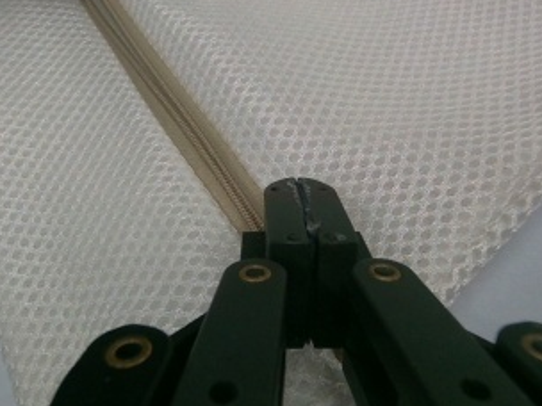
Tell me the distance from the viewpoint to the spot at [129, 59]. In metres, please.

0.14 metres

Compared with the spot at [425, 29], is the spot at [279, 118] farther from the camera? Answer yes or no.

No

How far away does the spot at [0, 59] sit from the point where this was shot (metres)?

0.14 metres

How much distance separates the camera from the spot at [107, 273] (metres)?

0.09 metres

In the actual world, the spot at [279, 118] is how far from the spot at [0, 59] (metres)?

0.11 metres

